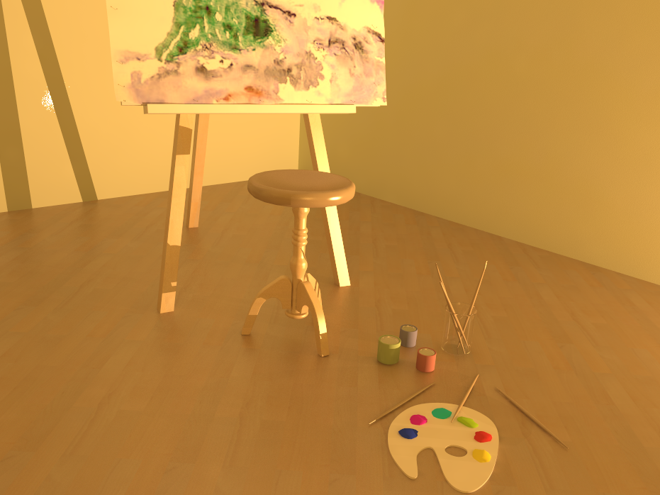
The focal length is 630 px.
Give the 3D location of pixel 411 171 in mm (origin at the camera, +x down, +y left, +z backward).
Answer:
(-468, -501, -3858)

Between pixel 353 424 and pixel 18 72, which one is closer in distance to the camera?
pixel 353 424

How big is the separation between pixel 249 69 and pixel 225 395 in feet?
3.83

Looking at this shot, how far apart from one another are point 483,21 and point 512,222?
3.51 feet

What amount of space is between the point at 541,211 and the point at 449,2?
1.25 metres

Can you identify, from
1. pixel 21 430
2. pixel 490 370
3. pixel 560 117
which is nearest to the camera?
pixel 21 430

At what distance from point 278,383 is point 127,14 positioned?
1.29m

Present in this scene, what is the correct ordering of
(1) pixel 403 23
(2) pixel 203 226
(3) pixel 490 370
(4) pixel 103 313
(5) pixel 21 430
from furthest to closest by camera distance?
(1) pixel 403 23, (2) pixel 203 226, (4) pixel 103 313, (3) pixel 490 370, (5) pixel 21 430

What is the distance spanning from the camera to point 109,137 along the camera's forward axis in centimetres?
365

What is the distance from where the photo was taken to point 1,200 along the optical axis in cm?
335

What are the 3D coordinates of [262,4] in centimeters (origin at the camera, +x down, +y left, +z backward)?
(-87, 24, -228)

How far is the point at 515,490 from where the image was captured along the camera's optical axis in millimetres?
1487

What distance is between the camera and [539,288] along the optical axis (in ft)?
9.01

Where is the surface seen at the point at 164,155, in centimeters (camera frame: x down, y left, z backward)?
(-57, 102, -391)

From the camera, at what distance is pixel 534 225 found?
3.30 meters

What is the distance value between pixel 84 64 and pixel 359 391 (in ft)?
8.34

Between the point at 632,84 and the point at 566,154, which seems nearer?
the point at 632,84

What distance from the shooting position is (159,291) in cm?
233

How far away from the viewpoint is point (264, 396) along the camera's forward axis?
1817 millimetres

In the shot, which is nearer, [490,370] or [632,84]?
[490,370]

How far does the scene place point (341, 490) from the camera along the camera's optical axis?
146cm

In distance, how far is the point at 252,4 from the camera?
226cm

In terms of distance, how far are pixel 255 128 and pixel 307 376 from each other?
2700 millimetres
